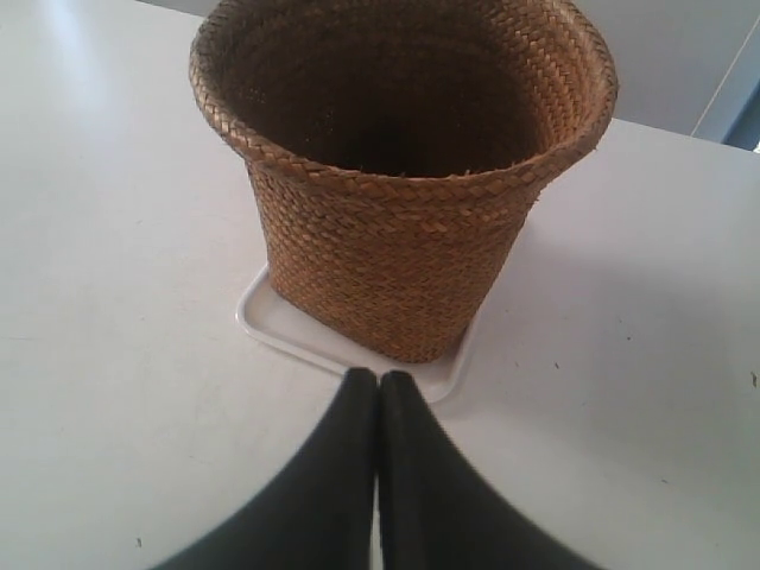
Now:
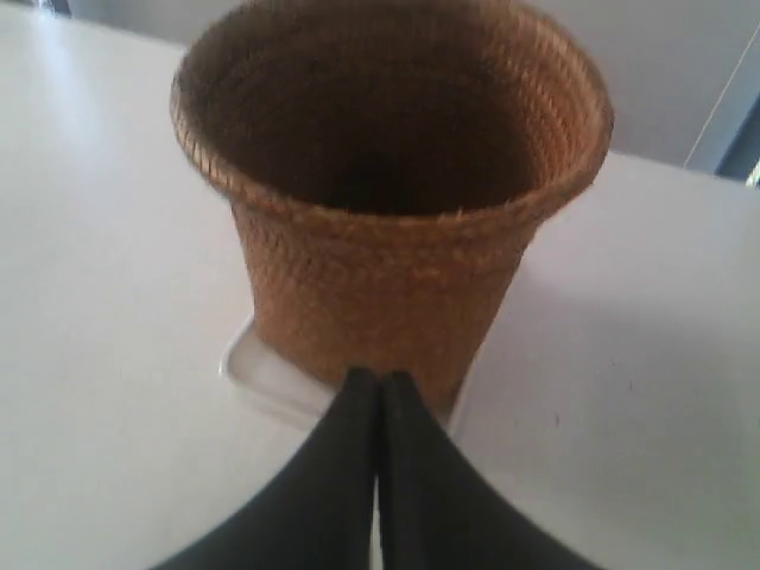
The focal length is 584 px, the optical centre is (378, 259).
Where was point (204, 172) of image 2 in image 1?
[224, 134]
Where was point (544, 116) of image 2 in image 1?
[551, 84]
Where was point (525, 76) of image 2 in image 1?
[533, 45]
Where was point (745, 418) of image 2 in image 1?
[738, 378]
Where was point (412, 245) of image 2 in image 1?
[422, 203]
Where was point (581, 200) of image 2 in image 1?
[587, 166]
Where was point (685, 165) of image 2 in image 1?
[692, 134]
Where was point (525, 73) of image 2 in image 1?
[533, 42]
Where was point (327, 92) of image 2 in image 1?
[338, 54]
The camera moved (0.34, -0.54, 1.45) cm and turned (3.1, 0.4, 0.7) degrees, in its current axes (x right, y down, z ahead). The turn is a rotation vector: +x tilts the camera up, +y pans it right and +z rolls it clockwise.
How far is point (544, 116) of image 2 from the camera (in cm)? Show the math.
Match in image 1: (551, 84)
Lens distortion: small
With the camera's turn undone = (551, 84) rotated by (-3.1, -0.4, -0.7) degrees = (542, 116)
Parallax in x = 542 - 544 = -2 px, too small to triangulate
Estimated depth: about 41.2 cm
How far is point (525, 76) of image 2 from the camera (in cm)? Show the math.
Match in image 1: (533, 45)
Lens distortion: small
With the camera's turn undone = (533, 45) rotated by (-3.1, -0.4, -0.7) degrees = (524, 79)
Parallax in y = 79 - 76 = 3 px, too small to triangulate
Estimated depth: about 42.4 cm
